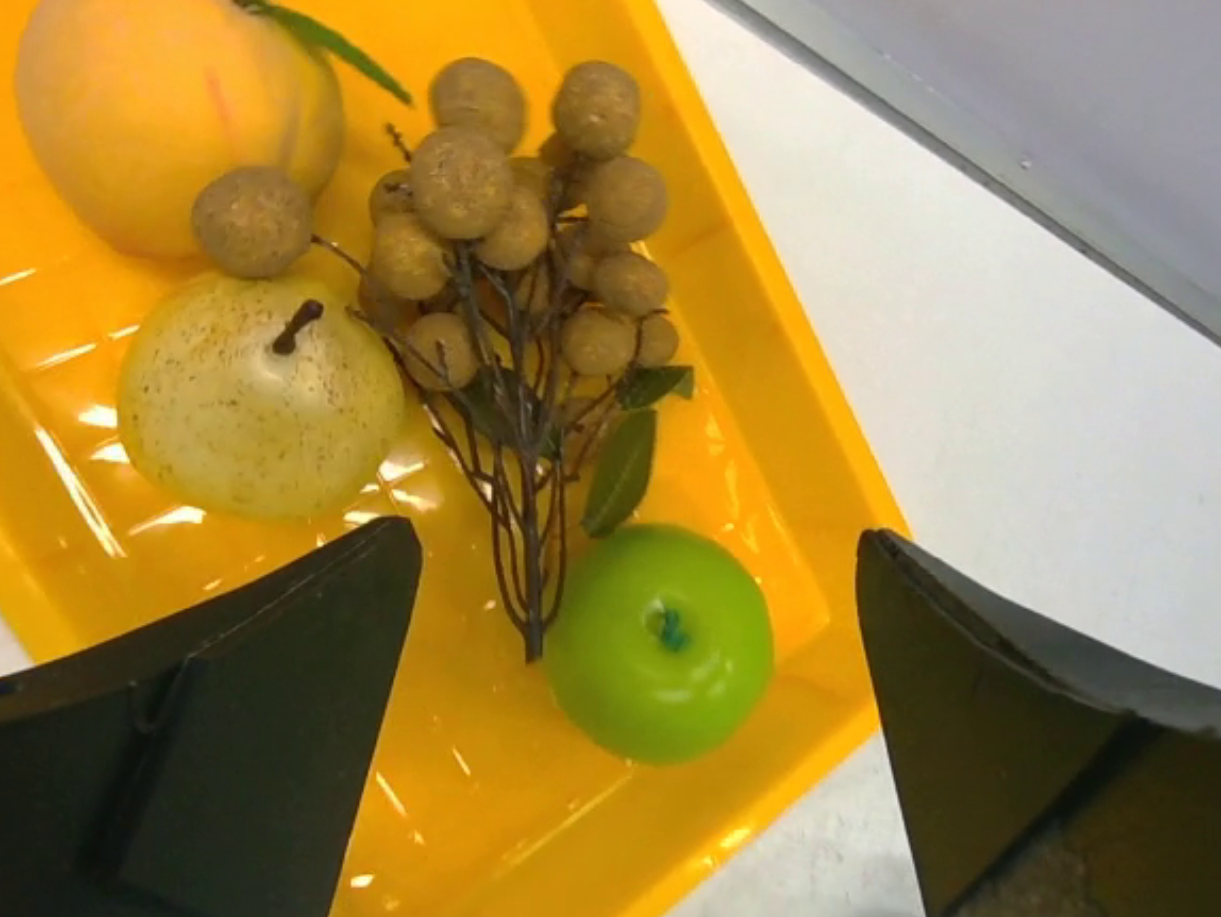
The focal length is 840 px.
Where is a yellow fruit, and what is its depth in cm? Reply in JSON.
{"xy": [152, 88], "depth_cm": 21.4}
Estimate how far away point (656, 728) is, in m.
0.258
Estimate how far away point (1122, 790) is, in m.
0.063
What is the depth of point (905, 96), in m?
0.408
